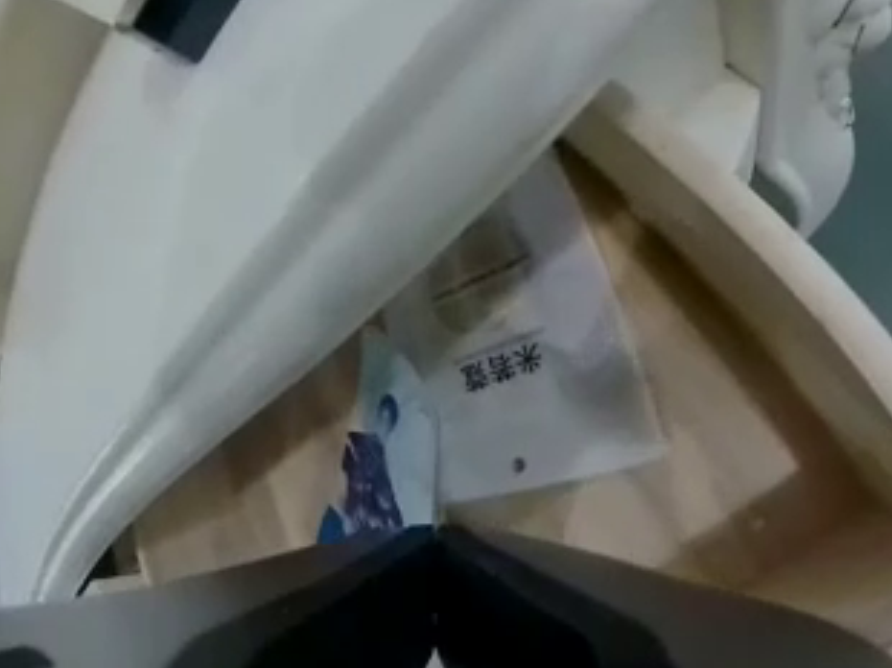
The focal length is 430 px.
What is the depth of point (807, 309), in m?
0.07
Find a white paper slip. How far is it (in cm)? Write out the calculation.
Location: (516, 335)
Opposite edges: (412, 365), (613, 303)
Size in pixels = √((613 − 412)² + (365 − 303)²) = 210 px
Physical size ≈ 9.5 cm
Depth = focal length × physical size / size in pixels = 430 × 9.5 / 210 = 19.5 cm
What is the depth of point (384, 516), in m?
0.20
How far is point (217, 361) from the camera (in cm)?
6.9
